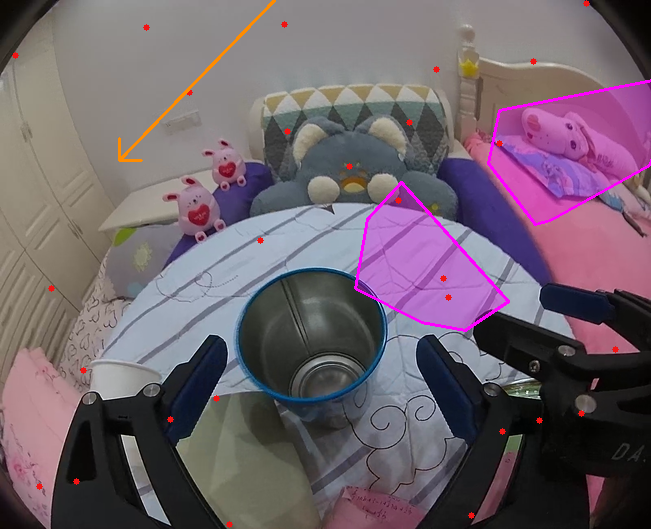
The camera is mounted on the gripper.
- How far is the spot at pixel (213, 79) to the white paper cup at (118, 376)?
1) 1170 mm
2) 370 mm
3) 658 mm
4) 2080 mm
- 1
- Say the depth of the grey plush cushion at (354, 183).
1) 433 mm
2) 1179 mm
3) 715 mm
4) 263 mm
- 3
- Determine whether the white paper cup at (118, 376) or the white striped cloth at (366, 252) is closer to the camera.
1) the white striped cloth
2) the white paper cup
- 2
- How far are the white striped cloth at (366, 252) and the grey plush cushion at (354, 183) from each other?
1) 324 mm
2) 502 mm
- 2
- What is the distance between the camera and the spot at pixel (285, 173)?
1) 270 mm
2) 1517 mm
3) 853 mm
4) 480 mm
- 3
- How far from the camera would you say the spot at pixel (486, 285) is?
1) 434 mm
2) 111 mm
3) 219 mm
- 3
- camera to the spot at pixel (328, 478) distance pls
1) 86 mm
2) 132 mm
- 2
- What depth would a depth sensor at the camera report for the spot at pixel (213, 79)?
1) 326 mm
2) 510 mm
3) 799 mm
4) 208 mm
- 3
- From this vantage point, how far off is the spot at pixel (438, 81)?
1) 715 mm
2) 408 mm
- 1
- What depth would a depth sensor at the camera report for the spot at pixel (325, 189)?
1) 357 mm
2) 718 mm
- 2
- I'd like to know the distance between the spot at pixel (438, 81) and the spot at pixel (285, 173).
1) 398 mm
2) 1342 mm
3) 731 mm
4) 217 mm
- 3
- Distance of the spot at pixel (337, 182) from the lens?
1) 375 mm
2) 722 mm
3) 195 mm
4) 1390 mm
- 2
